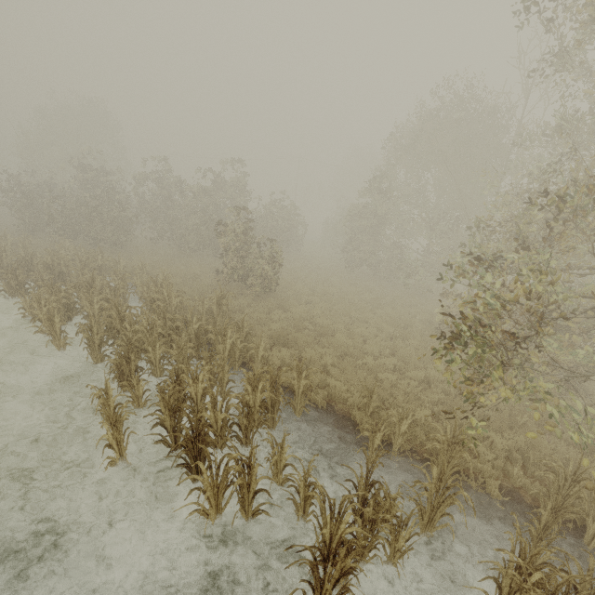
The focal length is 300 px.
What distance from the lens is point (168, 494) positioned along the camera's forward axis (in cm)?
579

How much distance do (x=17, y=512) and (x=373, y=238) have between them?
66.9 feet

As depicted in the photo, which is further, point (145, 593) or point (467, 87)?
point (467, 87)

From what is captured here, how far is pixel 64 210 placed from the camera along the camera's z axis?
21.1 meters

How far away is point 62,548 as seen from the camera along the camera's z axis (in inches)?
190

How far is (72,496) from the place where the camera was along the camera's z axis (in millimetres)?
5633

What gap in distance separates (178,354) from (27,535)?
14.0 ft

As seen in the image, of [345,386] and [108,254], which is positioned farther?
[108,254]

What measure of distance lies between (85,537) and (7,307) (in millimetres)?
12571

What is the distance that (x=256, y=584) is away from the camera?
180 inches

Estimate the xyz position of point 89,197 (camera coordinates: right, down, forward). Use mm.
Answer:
(-15093, -7259, 21609)

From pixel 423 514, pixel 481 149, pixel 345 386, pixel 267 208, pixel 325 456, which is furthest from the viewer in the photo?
pixel 267 208

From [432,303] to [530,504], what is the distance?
12.7 m

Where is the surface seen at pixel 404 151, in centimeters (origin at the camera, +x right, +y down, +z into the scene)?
(721, -984, 1998)

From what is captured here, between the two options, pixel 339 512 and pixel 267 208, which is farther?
pixel 267 208

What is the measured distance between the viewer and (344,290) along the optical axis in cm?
1842

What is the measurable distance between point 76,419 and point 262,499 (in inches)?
201

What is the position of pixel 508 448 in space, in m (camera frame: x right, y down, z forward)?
(4.59, 3.29, 6.48)

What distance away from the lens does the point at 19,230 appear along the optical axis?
74.6ft

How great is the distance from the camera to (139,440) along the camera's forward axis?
22.6ft

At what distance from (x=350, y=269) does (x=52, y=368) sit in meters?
19.4

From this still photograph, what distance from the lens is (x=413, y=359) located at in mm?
10531

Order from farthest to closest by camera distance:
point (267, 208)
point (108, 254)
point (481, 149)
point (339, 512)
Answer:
point (267, 208), point (108, 254), point (481, 149), point (339, 512)
